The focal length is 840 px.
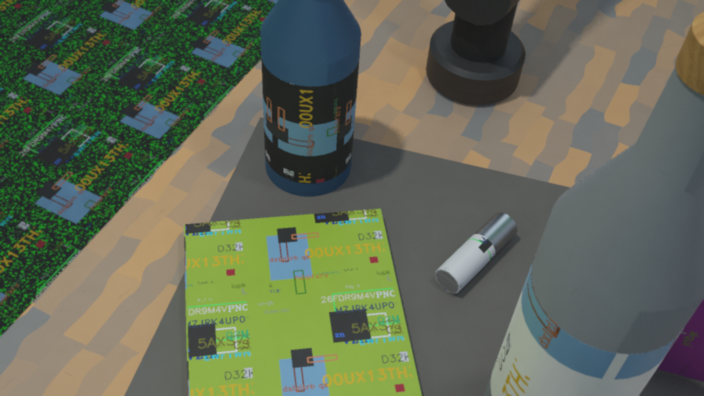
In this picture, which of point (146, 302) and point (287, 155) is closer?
point (146, 302)

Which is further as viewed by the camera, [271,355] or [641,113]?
[641,113]

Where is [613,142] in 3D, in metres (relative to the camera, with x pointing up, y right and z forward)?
(0.045, 0.214, 0.684)

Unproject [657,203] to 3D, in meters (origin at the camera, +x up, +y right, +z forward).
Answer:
(-0.002, 0.121, 0.331)

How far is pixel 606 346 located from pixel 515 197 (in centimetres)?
27.0

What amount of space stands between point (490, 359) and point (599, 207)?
22.0 centimetres

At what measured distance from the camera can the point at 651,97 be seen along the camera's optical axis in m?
0.722

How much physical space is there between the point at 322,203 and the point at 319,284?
3.22 inches

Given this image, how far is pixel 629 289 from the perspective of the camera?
1.144ft

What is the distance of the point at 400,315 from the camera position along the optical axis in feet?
1.801

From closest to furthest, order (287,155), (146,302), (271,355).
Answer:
1. (271,355)
2. (146,302)
3. (287,155)

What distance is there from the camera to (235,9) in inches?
79.41

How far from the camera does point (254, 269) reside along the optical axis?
566mm

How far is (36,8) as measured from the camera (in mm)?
1980

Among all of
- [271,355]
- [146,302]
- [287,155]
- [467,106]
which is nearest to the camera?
[271,355]

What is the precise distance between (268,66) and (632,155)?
27.8 centimetres

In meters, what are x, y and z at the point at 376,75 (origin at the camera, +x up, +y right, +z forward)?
(0.105, 0.021, 0.721)

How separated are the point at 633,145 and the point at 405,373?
0.236m

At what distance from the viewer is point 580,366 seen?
1.294 feet

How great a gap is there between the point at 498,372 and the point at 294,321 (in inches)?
5.57

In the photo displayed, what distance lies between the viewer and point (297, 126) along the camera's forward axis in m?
0.572

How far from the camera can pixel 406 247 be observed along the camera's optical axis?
600 millimetres

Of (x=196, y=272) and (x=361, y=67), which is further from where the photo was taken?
(x=361, y=67)
